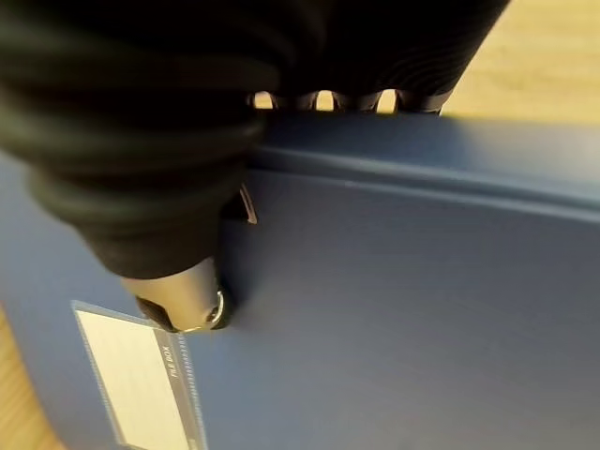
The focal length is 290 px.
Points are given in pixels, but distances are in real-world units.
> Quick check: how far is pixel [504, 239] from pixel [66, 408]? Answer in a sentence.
The direct distance between pixel [504, 239] and pixel [66, 408] works out to 25cm.
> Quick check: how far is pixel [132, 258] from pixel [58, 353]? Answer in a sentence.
The direct distance between pixel [132, 258] and pixel [58, 353] works out to 13cm.
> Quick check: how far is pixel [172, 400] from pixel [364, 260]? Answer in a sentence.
The direct distance between pixel [172, 400] and pixel [364, 260] works out to 12cm.
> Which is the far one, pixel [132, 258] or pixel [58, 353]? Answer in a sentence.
When pixel [132, 258] and pixel [58, 353] are compared by camera distance, the farther is pixel [58, 353].
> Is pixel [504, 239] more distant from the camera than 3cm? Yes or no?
Yes
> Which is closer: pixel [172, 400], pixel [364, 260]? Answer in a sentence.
Between pixel [364, 260] and pixel [172, 400], the nearer to the camera turns out to be pixel [364, 260].
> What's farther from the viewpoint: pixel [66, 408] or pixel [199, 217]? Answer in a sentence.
Between pixel [199, 217] and pixel [66, 408], the one that lies farther from the camera is pixel [66, 408].
